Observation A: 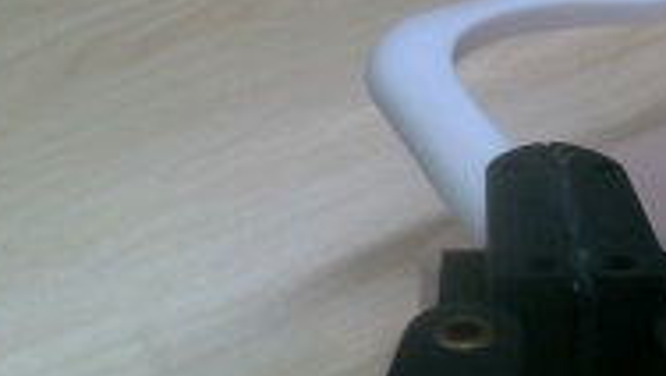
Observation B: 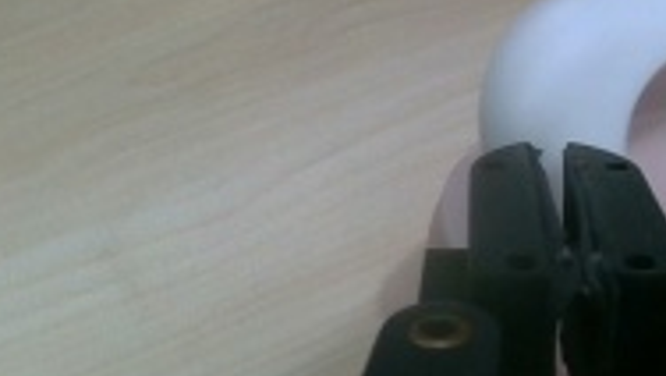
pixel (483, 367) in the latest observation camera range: 2.7 inches.
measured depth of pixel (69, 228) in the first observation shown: 13.8 inches.
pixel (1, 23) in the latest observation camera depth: 12.6 inches.
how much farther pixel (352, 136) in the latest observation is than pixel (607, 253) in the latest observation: 9.6 inches.
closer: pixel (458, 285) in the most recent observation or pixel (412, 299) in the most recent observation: Pixel (458, 285) in the most recent observation.
